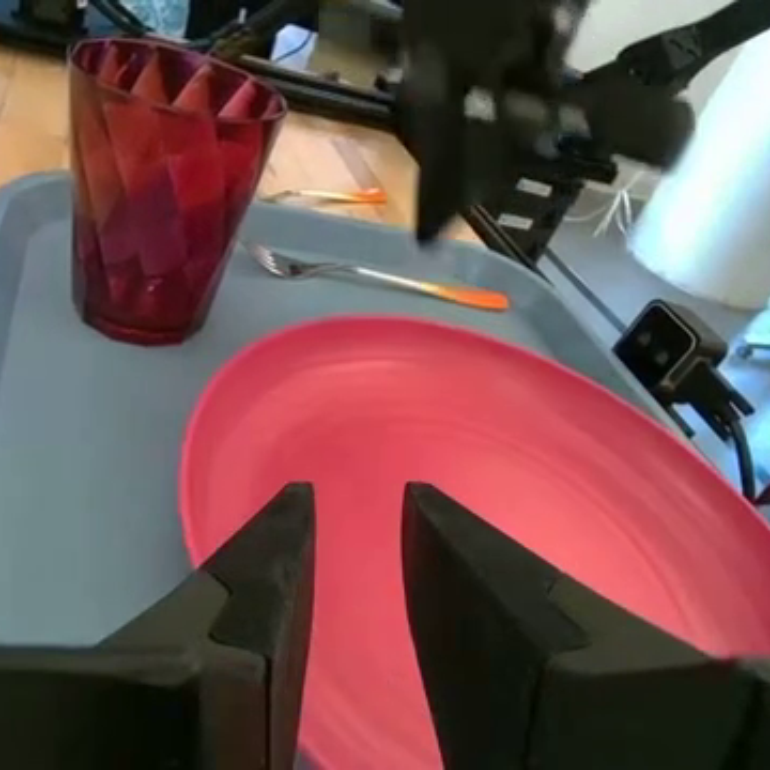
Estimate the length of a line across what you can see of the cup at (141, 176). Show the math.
Actual span ≈ 13.0 cm
Edges: (86, 321), (190, 51)
Apparent span = √((190 − 86)² + (321 − 51)²) = 289 px
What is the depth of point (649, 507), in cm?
31.8
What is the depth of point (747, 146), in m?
2.86
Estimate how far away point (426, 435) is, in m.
0.33
